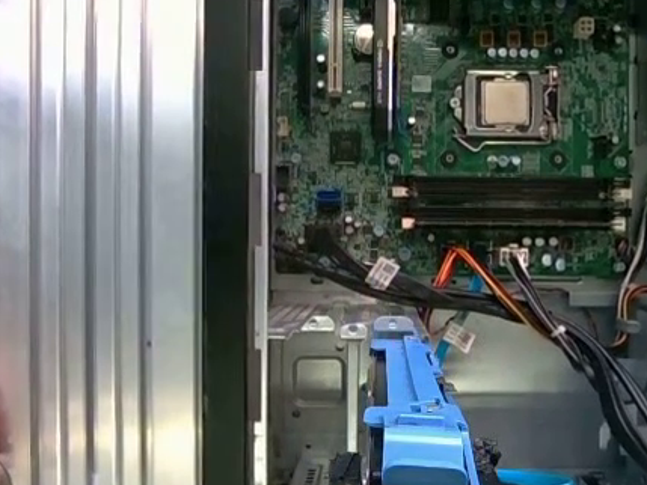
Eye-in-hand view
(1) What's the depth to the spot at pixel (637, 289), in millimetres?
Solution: Looking through the camera, the spot at pixel (637, 289) is about 372 mm away.
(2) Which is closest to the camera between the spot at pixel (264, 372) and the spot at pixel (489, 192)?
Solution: In the depth comparison of the spot at pixel (264, 372) and the spot at pixel (489, 192), the closer one is the spot at pixel (264, 372).
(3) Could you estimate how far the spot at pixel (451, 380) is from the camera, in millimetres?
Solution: The z-distance from the camera to the spot at pixel (451, 380) is 420 mm.
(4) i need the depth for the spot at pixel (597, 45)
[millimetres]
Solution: The z-distance from the camera to the spot at pixel (597, 45) is 393 mm.
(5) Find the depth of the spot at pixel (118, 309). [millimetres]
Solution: The estimated depth of the spot at pixel (118, 309) from the camera is 438 mm.
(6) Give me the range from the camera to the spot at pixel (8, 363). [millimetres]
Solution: The camera is separated from the spot at pixel (8, 363) by 445 mm.
